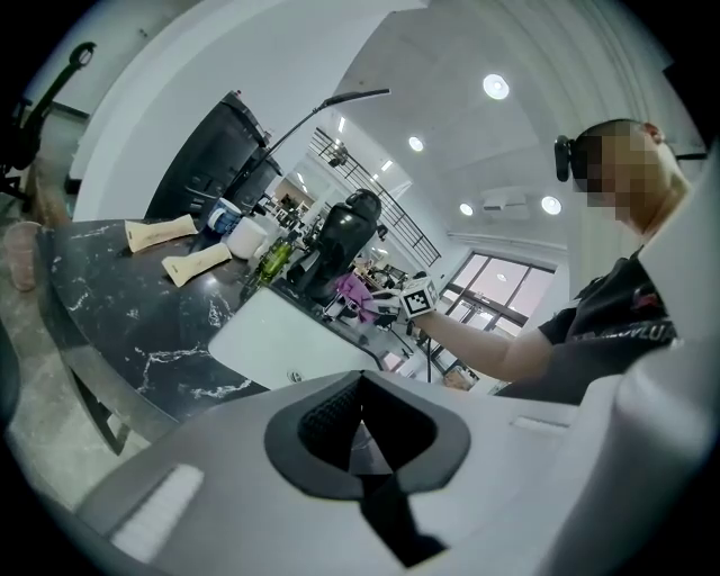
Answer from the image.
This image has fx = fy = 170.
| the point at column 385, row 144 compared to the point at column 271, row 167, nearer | point at column 271, row 167 |
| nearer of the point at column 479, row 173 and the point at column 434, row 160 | point at column 479, row 173 |
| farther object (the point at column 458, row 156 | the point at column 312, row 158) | point at column 312, row 158 |
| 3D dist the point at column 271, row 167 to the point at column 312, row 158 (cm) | 400 |
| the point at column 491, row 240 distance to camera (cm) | 463 |
